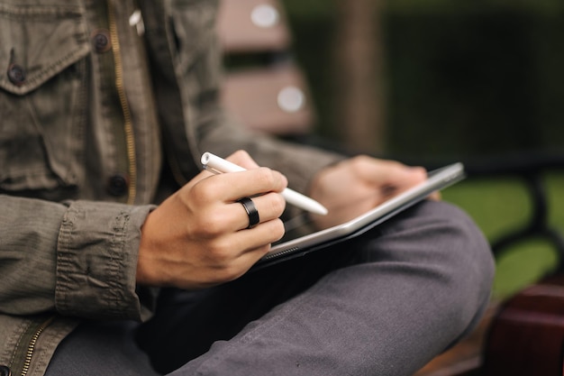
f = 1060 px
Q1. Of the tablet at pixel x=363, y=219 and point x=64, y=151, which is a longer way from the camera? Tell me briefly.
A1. Probably point x=64, y=151.

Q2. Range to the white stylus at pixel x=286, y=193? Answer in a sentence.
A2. The camera is 32.8 inches from the white stylus at pixel x=286, y=193.

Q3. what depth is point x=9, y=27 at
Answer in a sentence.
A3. Point x=9, y=27 sits about 34.5 inches away.

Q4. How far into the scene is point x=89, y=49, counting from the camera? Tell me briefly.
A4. Looks like 35.5 inches.

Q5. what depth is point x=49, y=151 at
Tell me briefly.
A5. Estimated at 35.2 inches.

